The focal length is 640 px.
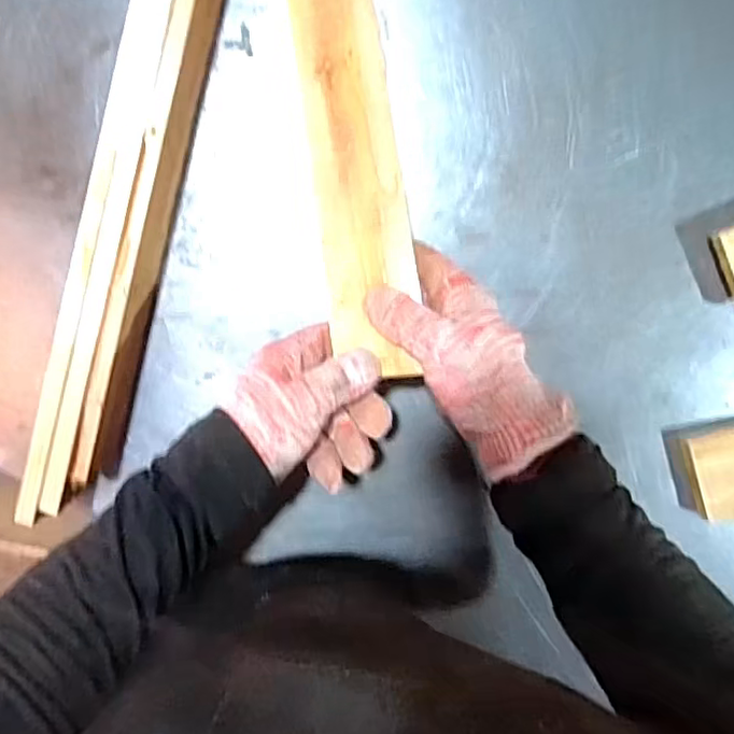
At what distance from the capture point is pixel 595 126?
1.554ft

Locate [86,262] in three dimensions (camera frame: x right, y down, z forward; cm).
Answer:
(-19.8, -7.5, 42.7)

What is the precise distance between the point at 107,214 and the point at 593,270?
0.358 metres

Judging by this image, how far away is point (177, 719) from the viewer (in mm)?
198

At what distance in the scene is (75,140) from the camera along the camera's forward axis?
18.27 inches

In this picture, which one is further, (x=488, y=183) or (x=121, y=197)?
(x=488, y=183)

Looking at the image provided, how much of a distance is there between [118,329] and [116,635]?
0.195m

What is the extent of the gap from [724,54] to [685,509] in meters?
0.336

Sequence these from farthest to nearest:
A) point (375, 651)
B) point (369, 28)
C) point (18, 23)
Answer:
point (18, 23)
point (369, 28)
point (375, 651)

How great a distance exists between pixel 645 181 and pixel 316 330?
0.275 m

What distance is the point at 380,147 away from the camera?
0.398 metres

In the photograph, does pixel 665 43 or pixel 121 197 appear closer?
pixel 121 197

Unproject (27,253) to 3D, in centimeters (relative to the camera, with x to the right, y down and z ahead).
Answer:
(-27.2, -9.1, 47.9)

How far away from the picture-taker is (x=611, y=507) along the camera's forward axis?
374mm

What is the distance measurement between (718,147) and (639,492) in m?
0.260

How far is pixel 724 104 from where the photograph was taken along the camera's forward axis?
0.478 metres

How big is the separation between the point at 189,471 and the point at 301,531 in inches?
7.39

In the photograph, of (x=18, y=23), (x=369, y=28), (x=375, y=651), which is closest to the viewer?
(x=375, y=651)

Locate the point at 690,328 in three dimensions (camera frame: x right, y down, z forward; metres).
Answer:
(0.238, -0.034, 0.505)

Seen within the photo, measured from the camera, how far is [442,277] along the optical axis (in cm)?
40.0

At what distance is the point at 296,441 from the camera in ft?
1.216

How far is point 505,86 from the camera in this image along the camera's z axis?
0.468 meters

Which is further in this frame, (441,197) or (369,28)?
(441,197)
